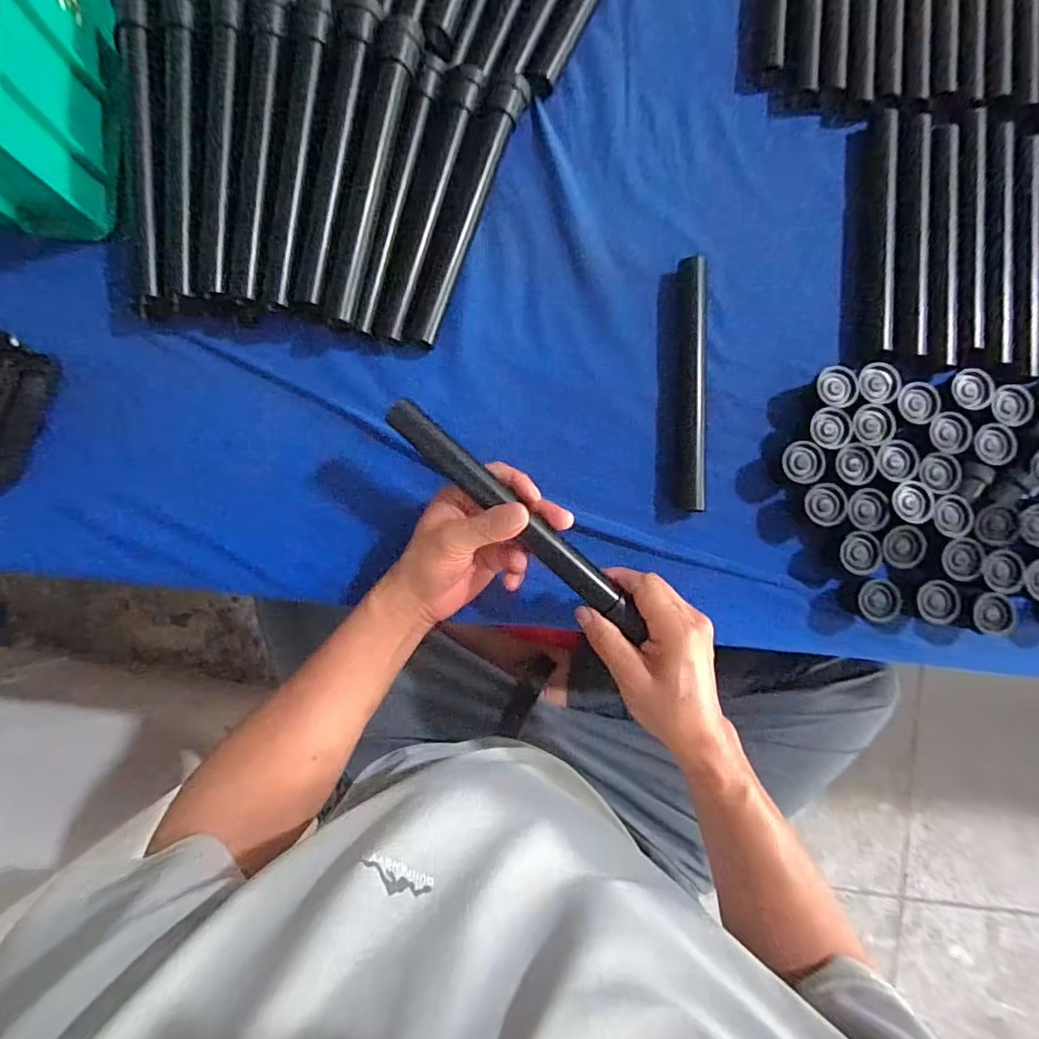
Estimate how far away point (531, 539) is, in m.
0.383
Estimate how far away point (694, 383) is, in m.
0.463
